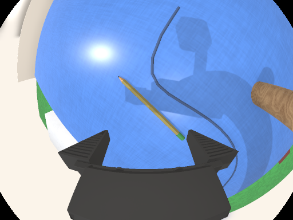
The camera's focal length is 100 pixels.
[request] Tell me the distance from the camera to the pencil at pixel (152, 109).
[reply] About 14.8 centimetres
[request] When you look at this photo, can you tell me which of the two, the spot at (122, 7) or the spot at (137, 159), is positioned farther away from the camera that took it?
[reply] The spot at (137, 159)
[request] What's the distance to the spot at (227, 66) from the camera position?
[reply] About 10.0 centimetres
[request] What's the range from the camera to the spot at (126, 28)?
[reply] About 12.4 centimetres
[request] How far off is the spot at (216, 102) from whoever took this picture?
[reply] About 12.1 centimetres
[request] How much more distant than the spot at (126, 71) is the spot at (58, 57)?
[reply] About 4.5 centimetres
